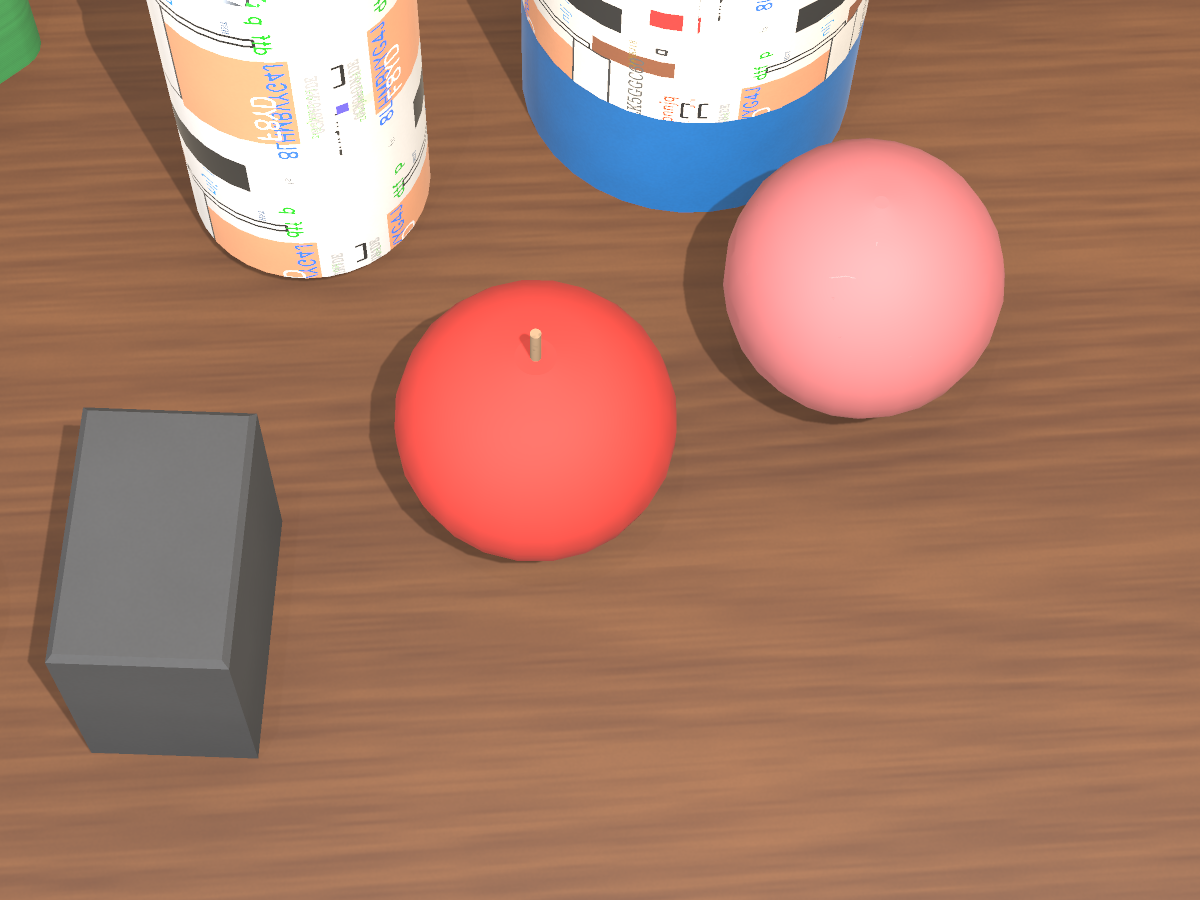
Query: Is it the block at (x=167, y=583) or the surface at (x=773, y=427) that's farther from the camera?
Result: surface at (x=773, y=427)
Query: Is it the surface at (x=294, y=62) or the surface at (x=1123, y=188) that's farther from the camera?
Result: surface at (x=1123, y=188)
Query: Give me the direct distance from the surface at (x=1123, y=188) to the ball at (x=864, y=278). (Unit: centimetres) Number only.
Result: 12.1
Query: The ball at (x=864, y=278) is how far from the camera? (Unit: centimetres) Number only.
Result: 51.5
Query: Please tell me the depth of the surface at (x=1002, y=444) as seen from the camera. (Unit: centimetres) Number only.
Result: 56.7
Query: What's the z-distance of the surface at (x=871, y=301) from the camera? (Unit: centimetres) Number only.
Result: 51.6
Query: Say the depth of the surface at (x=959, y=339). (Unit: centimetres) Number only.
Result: 52.6
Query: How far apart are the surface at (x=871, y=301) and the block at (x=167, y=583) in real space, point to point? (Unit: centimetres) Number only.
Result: 16.7
